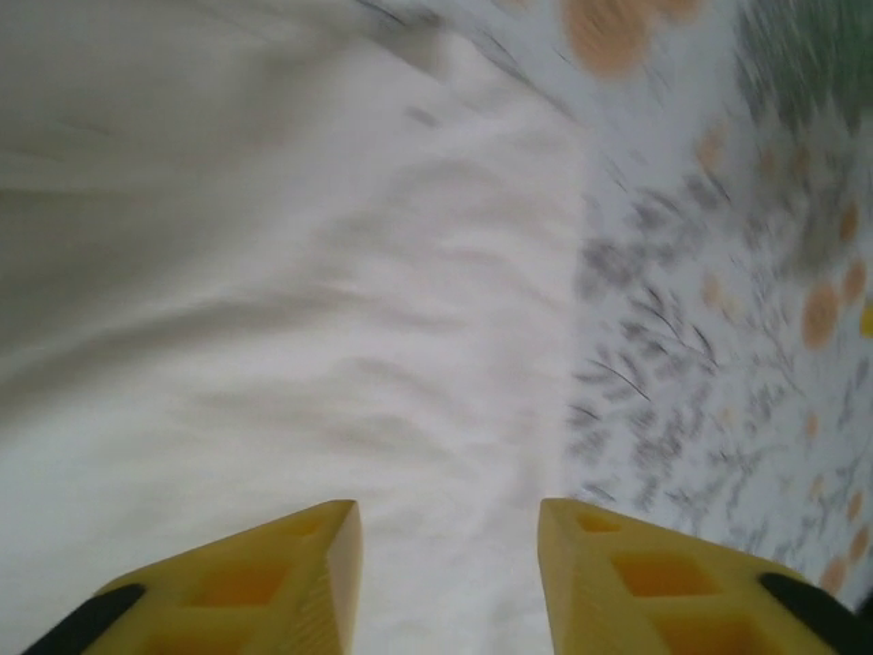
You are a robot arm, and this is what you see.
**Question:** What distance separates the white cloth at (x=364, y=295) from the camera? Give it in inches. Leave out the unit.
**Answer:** 6.2

